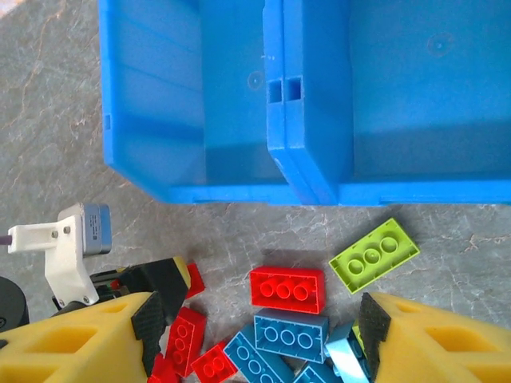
Query: Which way does the lime green brick at x=386, y=247 need to move, left or right, to be horizontally centred in the photo?
Result: left
Query: Seen from the wrist camera, is moving the lime green brick at x=386, y=247 toward the light blue brick at x=284, y=333 a move to the right or to the left?
Result: left
Query: So if the arm pushes the gripper 200 mm forward, do the fingertips end up past the light blue brick at x=284, y=333 or not?
Result: yep
Query: Measured from the lime green brick at x=386, y=247, is the light blue brick at x=284, y=333 up or down in the camera frame?
Result: down
